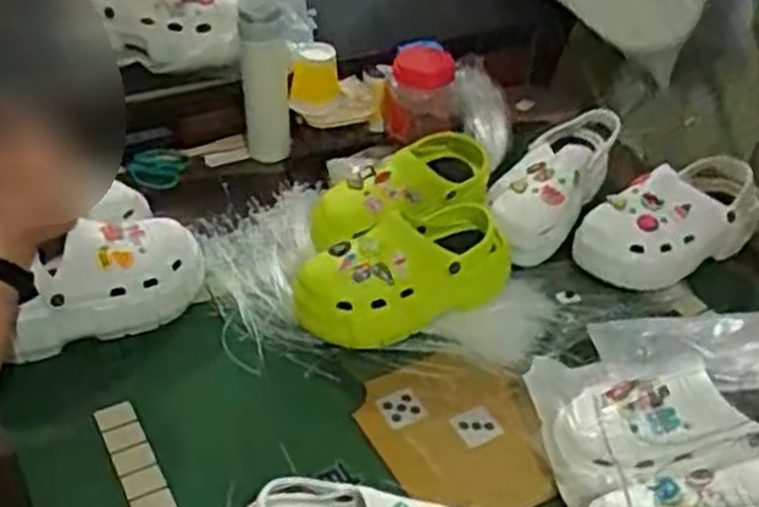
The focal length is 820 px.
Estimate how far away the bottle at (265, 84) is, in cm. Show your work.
Edge pixels: (266, 4), (273, 164)
True size ≈ 23.0 cm
Apparent size = √((273 − 266)² + (164 − 4)²) = 160 px
Distance from the camera = focal length × true size / apparent size = 820 × 23.0 / 160 = 117.9 cm
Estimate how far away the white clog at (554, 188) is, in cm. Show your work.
Edge pixels: (619, 118), (504, 238)
True size ≈ 21.5 cm
Apparent size = √((619 − 504)² + (238 − 118)²) = 166 px
Distance from the camera = focal length × true size / apparent size = 820 × 21.5 / 166 = 106.2 cm
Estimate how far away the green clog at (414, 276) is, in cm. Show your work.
Edge pixels: (295, 319), (497, 227)
True size ≈ 25.2 cm
Apparent size = √((497 − 295)² + (319 − 227)²) = 222 px
Distance from the camera = focal length × true size / apparent size = 820 × 25.2 / 222 = 93.1 cm
